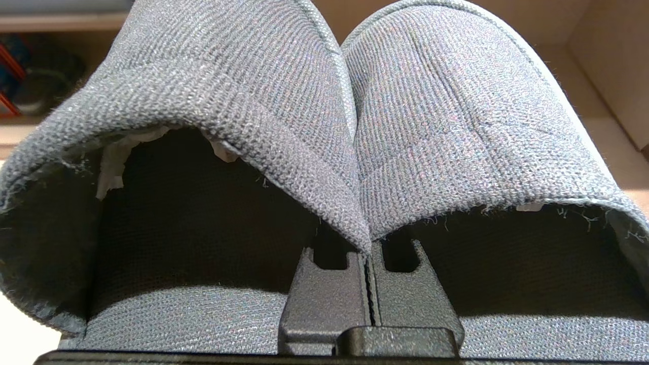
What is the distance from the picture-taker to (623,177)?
91.5 centimetres

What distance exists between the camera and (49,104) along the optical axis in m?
0.975

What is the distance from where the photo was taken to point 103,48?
1.097 m
